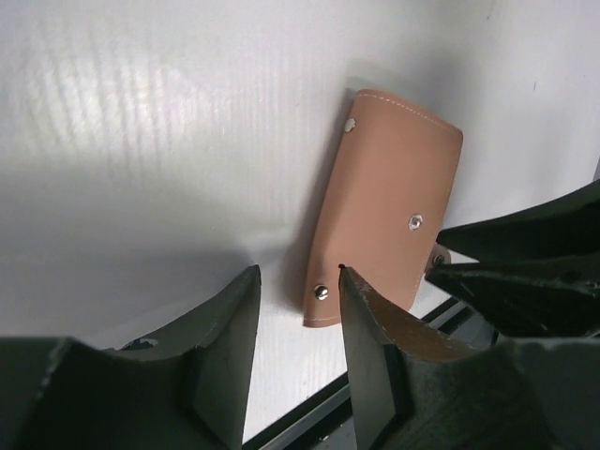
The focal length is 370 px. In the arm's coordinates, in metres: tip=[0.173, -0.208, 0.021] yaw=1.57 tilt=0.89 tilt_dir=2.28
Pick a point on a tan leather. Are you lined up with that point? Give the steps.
Tan leather: pixel (397, 161)
Going straight down, the gripper lands at: (274, 261)
Error right in the picture ≈ 0.054 m
Error up in the picture ≈ 0.039 m
Picture right, in the arm's axes = (cos(yaw), sin(yaw)) = (cos(1.57), sin(1.57)) = (0.001, 1.000)
Picture up, in the arm's axes = (-sin(yaw), cos(yaw)) = (-1.000, 0.001)
Move = error right × picture right + error up × picture up = 0.054 × (0.001, 1.000) + 0.039 × (-1.000, 0.001) = (-0.039, 0.054) m
New position = tip + move = (0.173, -0.208) + (-0.039, 0.054) = (0.134, -0.154) m
Length of the move = √((-0.039)² + 0.054²) = 0.067 m
Lined up (within 0.02 m)? 0.067 ≥ 0.02, so no
